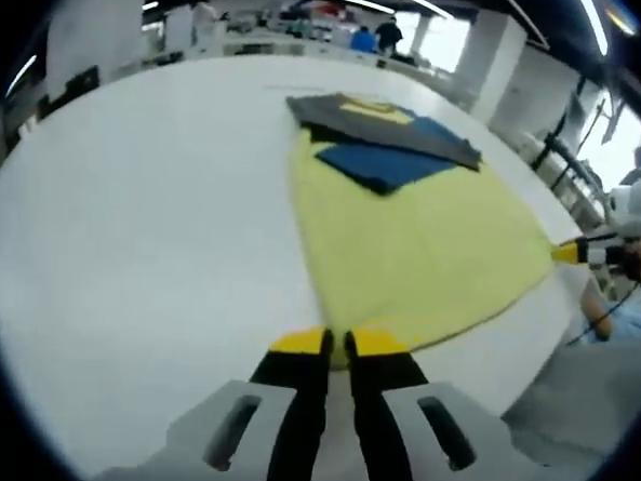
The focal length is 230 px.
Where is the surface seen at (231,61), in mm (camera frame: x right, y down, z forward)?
(-329, -627, 585)

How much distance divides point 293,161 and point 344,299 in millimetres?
144

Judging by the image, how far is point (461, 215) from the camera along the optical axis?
21.1cm

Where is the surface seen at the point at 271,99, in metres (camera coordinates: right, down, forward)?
(-0.087, -0.237, 0.334)

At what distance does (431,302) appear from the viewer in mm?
143

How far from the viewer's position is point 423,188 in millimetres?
226

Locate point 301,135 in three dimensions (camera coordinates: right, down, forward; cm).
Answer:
(-2.4, -12.0, 24.6)

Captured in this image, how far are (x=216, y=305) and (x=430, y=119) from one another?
49.3 centimetres

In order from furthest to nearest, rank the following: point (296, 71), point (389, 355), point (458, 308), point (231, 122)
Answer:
point (296, 71)
point (231, 122)
point (458, 308)
point (389, 355)

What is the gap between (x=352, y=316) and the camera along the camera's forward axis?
13.1 cm

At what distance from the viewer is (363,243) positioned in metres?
0.167

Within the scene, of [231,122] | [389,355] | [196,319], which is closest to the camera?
[389,355]

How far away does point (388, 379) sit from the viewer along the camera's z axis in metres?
0.067

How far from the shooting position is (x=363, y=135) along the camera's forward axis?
0.884 feet

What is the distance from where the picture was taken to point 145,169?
0.187m

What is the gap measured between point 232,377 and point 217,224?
108mm

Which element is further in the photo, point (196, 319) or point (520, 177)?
point (520, 177)

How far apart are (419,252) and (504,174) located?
0.357 metres

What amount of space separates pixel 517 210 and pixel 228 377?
0.397 metres

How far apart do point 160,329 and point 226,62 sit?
851 millimetres

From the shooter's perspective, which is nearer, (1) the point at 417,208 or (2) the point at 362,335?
(2) the point at 362,335

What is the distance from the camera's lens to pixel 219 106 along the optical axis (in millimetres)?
299

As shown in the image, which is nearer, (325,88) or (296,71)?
(325,88)
